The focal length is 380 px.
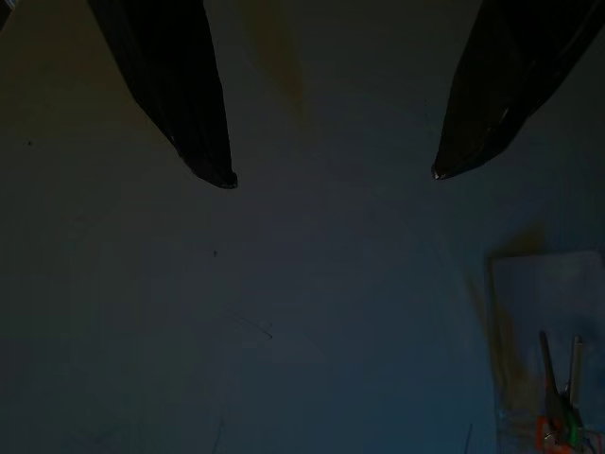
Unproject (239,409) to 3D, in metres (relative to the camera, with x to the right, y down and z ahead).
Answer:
(-0.028, 0.079, 0.168)

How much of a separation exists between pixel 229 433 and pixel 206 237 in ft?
0.285

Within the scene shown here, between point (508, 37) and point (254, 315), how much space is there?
14.3 centimetres

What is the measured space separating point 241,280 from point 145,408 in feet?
0.219

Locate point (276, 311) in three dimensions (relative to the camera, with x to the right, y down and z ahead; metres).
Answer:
(-0.012, 0.038, 0.178)

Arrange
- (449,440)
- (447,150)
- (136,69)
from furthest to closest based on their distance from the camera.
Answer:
(449,440) → (447,150) → (136,69)

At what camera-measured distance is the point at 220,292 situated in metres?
0.177

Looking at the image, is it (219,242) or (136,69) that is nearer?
(136,69)

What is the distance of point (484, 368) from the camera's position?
7.24 inches

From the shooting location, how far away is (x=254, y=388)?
0.561 feet

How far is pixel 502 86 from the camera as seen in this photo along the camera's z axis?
77 millimetres

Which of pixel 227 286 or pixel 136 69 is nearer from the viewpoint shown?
pixel 136 69

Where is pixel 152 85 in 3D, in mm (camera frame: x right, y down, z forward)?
(-28, -27, 71)

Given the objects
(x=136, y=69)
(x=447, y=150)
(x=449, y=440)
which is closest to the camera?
(x=136, y=69)

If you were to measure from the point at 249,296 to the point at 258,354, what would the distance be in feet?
0.088

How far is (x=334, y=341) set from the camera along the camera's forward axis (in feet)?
0.580

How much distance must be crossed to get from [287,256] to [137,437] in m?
0.099

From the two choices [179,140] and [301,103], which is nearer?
[179,140]

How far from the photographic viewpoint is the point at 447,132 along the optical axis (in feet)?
0.342

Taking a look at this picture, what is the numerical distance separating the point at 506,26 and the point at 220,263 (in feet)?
0.462

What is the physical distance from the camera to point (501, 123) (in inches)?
3.19

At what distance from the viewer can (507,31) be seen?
0.247 feet

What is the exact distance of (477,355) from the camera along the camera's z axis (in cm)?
18.5
